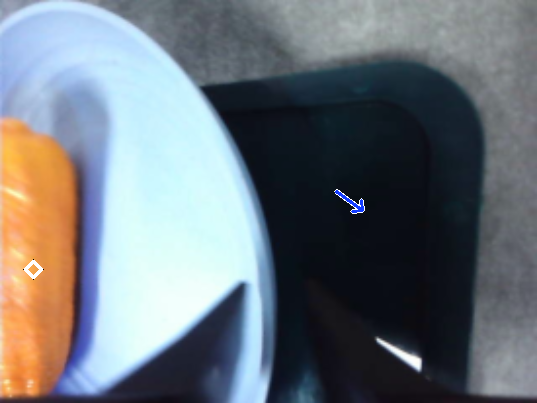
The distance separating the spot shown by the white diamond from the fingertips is 10 cm.
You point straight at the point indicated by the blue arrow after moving 3 cm right and 3 cm up.
